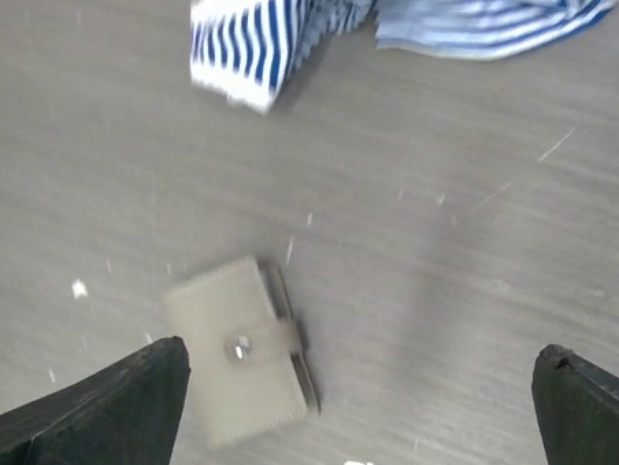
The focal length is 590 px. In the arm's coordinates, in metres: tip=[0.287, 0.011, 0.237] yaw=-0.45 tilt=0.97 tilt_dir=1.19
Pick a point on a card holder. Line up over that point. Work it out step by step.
Card holder: at (229, 309)
Going straight down, the gripper lands at: (402, 345)
Offset right in the picture ~ -0.107 m
Offset up in the picture ~ 0.023 m
Picture right, in the arm's axes = (cos(yaw), sin(yaw)) = (cos(-0.45), sin(-0.45)) = (0.900, -0.435)
Picture up, in the arm's axes = (-sin(yaw), cos(yaw)) = (0.435, 0.900)
Move = offset right * picture right + offset up * picture up = -0.107 * (0.900, -0.435) + 0.023 * (0.435, 0.900) = (-0.086, 0.067) m
New position = tip + move = (0.287, 0.011) + (-0.086, 0.067) = (0.201, 0.078) m
Length of the move = sqrt((-0.086)**2 + 0.067**2) = 0.109 m
Already lined up (within 0.02 m)? 0.109 >= 0.02, so no
